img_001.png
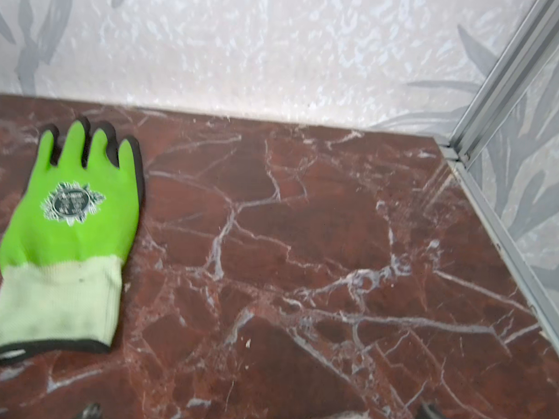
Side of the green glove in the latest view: left.
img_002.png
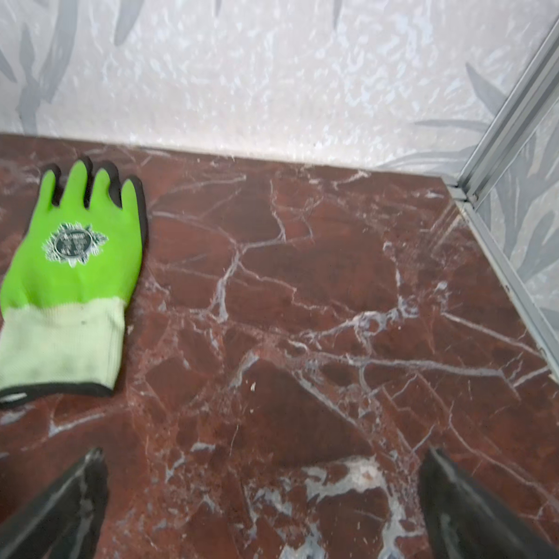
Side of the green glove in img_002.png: left.
